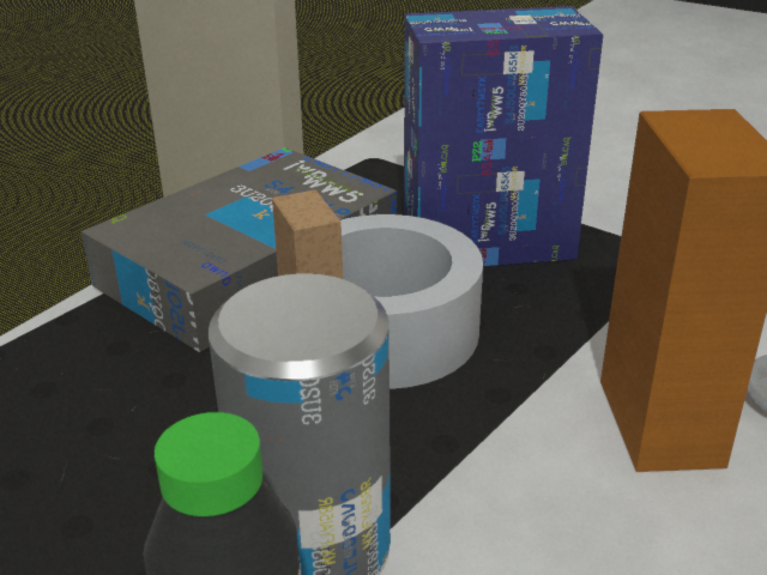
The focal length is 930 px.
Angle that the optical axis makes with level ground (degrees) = 32°
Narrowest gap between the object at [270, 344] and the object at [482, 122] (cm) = 20.5cm
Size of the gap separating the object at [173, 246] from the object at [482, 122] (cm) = 0.8cm
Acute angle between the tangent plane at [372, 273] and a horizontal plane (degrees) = 90°
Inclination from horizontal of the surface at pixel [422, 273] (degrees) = 90°
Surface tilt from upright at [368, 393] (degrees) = 0°
